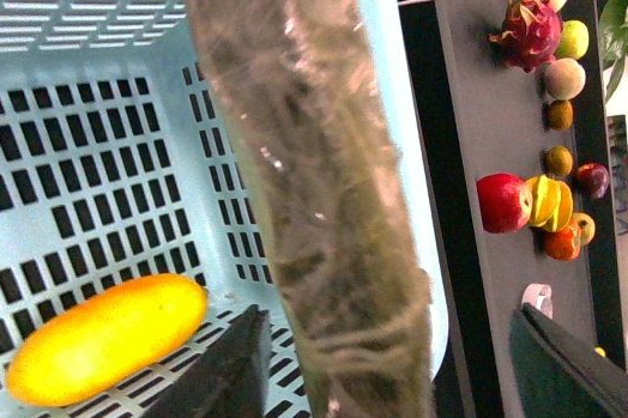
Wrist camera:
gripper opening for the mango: 56mm.
